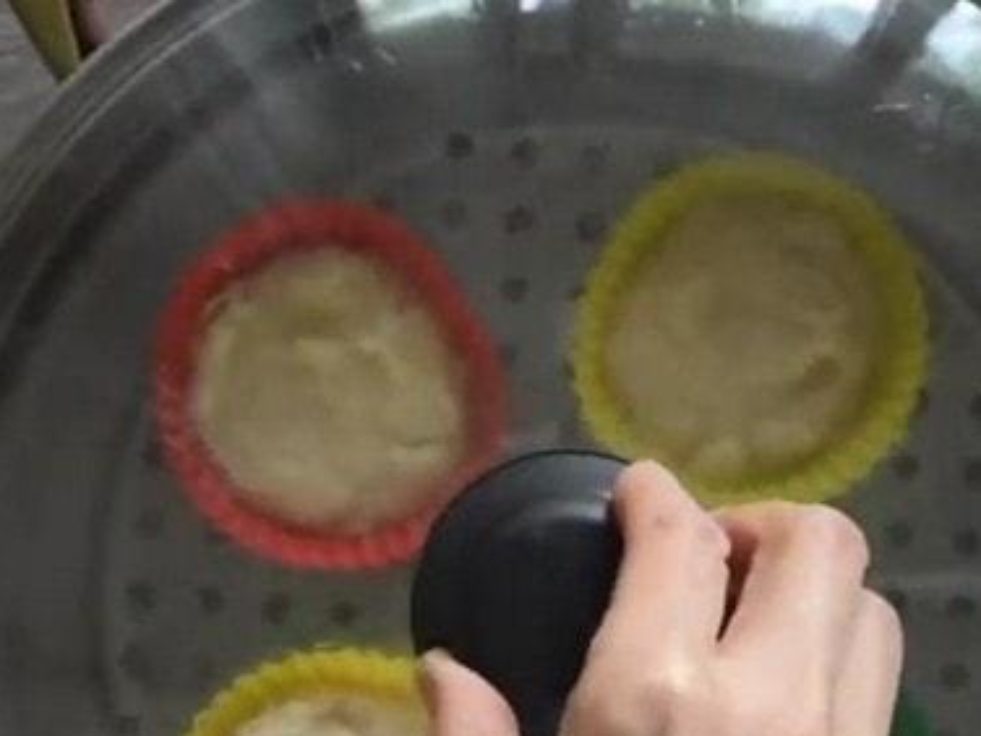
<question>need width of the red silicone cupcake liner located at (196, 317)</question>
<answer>Roughly 6.9 centimeters.</answer>
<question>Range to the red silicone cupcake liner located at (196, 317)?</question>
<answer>The camera is 71.0 centimeters from the red silicone cupcake liner located at (196, 317).</answer>
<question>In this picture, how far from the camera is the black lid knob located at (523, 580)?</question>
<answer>Approximately 62.1 centimeters.</answer>
